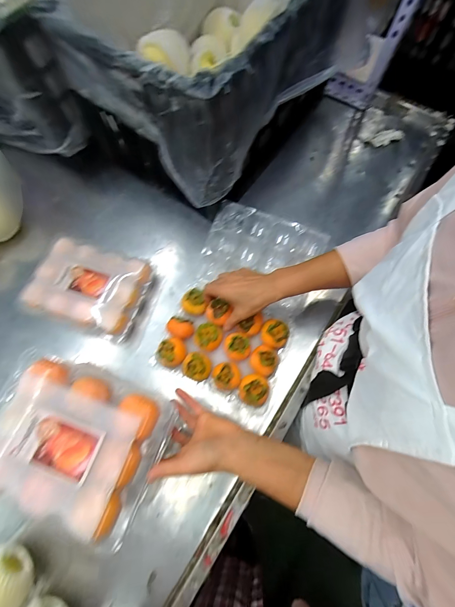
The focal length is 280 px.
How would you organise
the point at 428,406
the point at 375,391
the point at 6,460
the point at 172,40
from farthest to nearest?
the point at 172,40 > the point at 6,460 > the point at 375,391 > the point at 428,406

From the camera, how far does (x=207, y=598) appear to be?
0.445 metres

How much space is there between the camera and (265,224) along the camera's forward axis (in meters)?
0.552

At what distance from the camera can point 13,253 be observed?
0.606 metres

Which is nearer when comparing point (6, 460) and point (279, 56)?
point (6, 460)

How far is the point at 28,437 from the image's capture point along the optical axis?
1.093ft

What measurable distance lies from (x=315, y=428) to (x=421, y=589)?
192 millimetres

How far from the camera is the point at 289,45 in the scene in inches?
17.08

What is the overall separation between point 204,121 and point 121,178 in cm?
32.6

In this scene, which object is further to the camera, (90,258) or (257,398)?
(90,258)

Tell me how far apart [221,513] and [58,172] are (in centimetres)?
75.3

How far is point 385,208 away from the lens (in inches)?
23.45

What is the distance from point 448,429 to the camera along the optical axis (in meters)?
0.180

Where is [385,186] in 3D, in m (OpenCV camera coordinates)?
(0.350, -0.258, 0.619)

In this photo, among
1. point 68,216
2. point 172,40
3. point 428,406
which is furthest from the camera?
point 68,216

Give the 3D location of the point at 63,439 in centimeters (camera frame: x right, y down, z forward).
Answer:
(-19.4, 16.2, 33.2)

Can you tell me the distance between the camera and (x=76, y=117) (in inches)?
22.76

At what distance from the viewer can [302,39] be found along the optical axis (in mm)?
462

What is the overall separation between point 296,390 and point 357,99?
27.70 inches

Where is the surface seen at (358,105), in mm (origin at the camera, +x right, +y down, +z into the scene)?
(319, -483, 683)

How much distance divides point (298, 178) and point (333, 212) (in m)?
0.119

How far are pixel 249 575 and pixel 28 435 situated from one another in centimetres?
50.0

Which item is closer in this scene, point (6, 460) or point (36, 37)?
point (6, 460)
